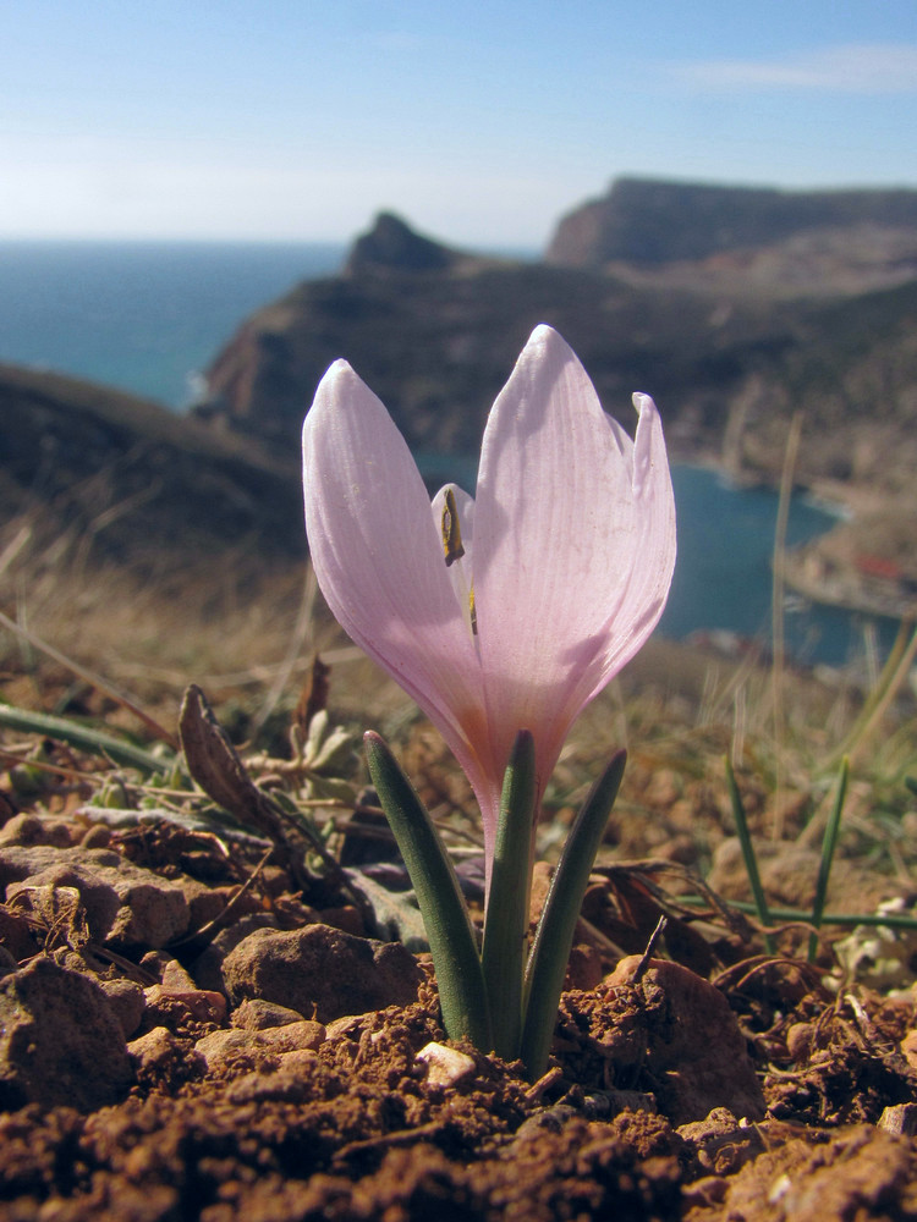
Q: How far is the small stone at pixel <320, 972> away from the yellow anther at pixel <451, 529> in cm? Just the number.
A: 3.4
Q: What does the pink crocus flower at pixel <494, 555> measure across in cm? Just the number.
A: 2.3
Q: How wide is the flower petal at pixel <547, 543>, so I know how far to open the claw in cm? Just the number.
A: 1.1
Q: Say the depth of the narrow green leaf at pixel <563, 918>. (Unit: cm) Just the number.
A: 9.8
